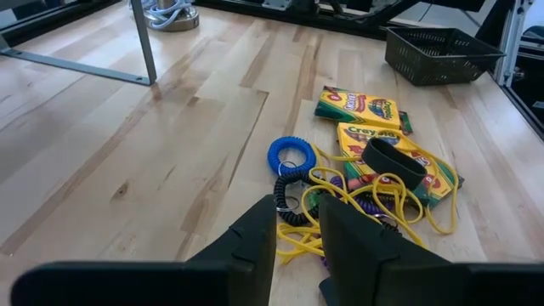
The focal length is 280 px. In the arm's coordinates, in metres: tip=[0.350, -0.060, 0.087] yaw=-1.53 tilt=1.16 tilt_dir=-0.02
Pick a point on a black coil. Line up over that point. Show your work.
Black coil: pixel (295, 219)
Going straight down, the gripper lands at: (270, 298)
Offset right in the picture ~ 0.018 m
Offset up in the picture ~ 0.057 m
Picture right, in the arm's axes = (cos(yaw), sin(yaw)) = (cos(-1.53), sin(-1.53)) = (0.041, -0.999)
Picture up, in the arm's axes = (-sin(yaw), cos(yaw)) = (0.999, 0.041)
Move = offset right * picture right + offset up * picture up = 0.018 * (0.041, -0.999) + 0.057 * (0.999, 0.041) = (0.058, -0.016) m
New position = tip + move = (0.350, -0.060) + (0.058, -0.016) = (0.408, -0.076) m
Distance to move = sqrt(0.058**2 + (-0.016)**2) = 0.060 m
Lined up before moving (within 0.02 m)? 0.060 >= 0.02, so no
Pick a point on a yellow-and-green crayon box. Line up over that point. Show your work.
Yellow-and-green crayon box: pixel (348, 106)
Going straight down, the gripper lands at: (270, 298)
Offset right in the picture ~ 0.090 m
Offset up in the picture ~ 0.214 m
Picture right, in the arm's axes = (cos(yaw), sin(yaw)) = (cos(-1.53), sin(-1.53)) = (0.041, -0.999)
Picture up, in the arm's axes = (-sin(yaw), cos(yaw)) = (0.999, 0.041)
Move = offset right * picture right + offset up * picture up = 0.090 * (0.041, -0.999) + 0.214 * (0.999, 0.041) = (0.217, -0.081) m
New position = tip + move = (0.350, -0.060) + (0.217, -0.081) = (0.567, -0.141) m
Distance to move = sqrt(0.217**2 + (-0.081)**2) = 0.232 m
Lined up before moving (within 0.02 m)? 0.232 >= 0.02, so no
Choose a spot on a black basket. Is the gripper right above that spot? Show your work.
Black basket: pixel (422, 62)
Going straight down, the gripper lands at: (270, 298)
Offset right in the picture ~ 0.214 m
Offset up in the picture ~ 0.319 m
Picture right, in the arm's axes = (cos(yaw), sin(yaw)) = (cos(-1.53), sin(-1.53)) = (0.041, -0.999)
Picture up, in the arm's axes = (-sin(yaw), cos(yaw)) = (0.999, 0.041)
Move = offset right * picture right + offset up * picture up = 0.214 * (0.041, -0.999) + 0.319 * (0.999, 0.041) = (0.327, -0.201) m
New position = tip + move = (0.350, -0.060) + (0.327, -0.201) = (0.677, -0.261) m
Distance to move = sqrt(0.327**2 + (-0.201)**2) = 0.384 m
Lined up (within 0.02 m)? 0.384 >= 0.02, so no
